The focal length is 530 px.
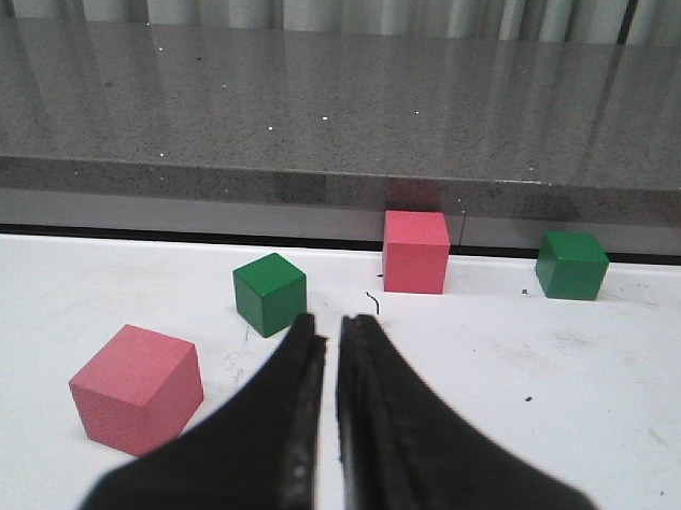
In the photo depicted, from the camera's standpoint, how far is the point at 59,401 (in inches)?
16.24

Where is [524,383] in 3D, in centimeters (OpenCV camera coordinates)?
(15.0, 10.4, 43.7)

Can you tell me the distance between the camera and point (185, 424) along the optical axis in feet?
1.30

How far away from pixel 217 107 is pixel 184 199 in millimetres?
176

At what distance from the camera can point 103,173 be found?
55.2 centimetres

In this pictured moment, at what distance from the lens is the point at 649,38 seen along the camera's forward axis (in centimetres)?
105.3

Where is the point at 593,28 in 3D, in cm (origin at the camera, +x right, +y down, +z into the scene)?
(50.6, -45.4, 104.5)

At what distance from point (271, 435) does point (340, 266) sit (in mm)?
492

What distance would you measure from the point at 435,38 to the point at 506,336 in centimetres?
75.3

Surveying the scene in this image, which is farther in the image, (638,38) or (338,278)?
(638,38)

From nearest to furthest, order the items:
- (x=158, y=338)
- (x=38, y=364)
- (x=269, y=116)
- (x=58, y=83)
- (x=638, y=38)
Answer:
(x=158, y=338), (x=38, y=364), (x=269, y=116), (x=58, y=83), (x=638, y=38)

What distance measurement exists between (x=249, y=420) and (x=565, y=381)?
0.42 m

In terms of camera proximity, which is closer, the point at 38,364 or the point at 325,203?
the point at 38,364

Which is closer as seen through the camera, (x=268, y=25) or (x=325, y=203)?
(x=325, y=203)

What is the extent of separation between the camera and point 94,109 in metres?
0.66

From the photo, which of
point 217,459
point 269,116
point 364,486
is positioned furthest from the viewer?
point 269,116

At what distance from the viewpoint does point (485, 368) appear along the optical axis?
450mm

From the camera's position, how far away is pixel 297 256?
57.5cm

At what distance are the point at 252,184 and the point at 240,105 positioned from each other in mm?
189

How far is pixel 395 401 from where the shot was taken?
0.08m

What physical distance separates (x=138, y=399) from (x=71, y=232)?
338 mm

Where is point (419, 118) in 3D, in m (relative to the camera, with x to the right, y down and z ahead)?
(0.100, -0.173, 0.664)

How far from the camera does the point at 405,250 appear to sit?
0.50 m
